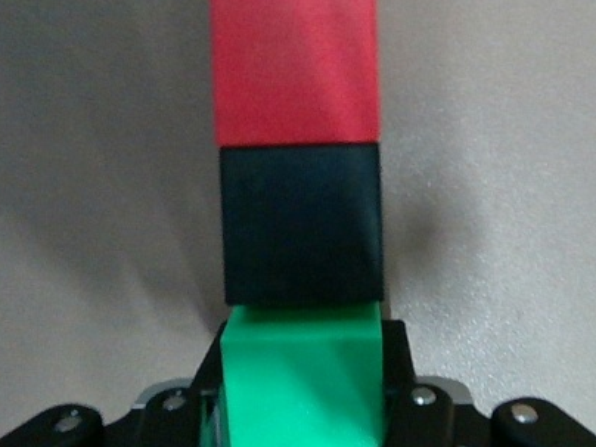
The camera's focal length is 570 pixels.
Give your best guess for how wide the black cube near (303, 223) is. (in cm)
I'd put it at 3.4cm.
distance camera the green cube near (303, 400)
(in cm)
Close to 11.8cm.
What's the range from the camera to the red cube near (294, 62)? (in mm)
It's about 117mm away.
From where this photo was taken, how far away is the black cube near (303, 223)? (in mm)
About 122mm from the camera.
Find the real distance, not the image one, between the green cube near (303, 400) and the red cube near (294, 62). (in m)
My estimate is 0.070m.
